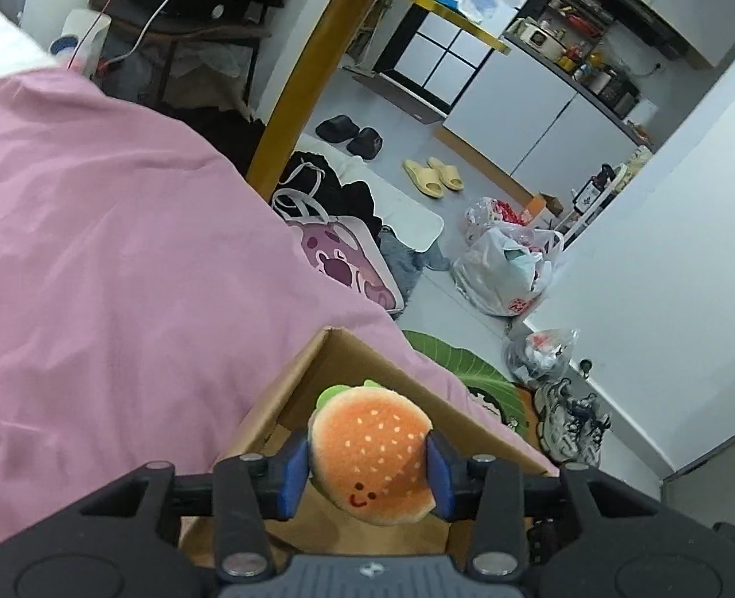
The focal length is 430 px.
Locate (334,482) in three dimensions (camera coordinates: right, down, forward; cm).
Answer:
(-1.1, 6.0, 13.0)

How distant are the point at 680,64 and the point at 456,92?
149.3cm

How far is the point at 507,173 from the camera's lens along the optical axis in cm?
219.6

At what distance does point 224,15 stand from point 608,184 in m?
1.261

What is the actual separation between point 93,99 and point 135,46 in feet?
2.086

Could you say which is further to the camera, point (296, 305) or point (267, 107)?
point (267, 107)

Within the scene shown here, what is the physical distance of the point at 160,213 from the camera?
315 millimetres

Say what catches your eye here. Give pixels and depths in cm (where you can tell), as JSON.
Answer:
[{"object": "plush hamburger", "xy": [372, 451], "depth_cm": 13.2}, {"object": "pink bedspread", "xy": [88, 270], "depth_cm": 25.2}, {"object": "open cardboard box", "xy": [312, 374]}]

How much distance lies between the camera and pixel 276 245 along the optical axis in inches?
14.07

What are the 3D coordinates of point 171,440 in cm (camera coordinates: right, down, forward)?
(-11.2, 7.8, 21.4)

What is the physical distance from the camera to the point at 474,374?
1.098 m

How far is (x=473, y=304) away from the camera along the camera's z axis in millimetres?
1303

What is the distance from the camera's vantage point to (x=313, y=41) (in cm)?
67.1

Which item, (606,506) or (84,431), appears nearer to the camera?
(606,506)

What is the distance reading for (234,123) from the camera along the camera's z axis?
101.5 cm

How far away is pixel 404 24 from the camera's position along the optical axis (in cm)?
242.5

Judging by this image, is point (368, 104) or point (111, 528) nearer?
point (111, 528)

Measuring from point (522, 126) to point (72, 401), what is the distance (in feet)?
7.580
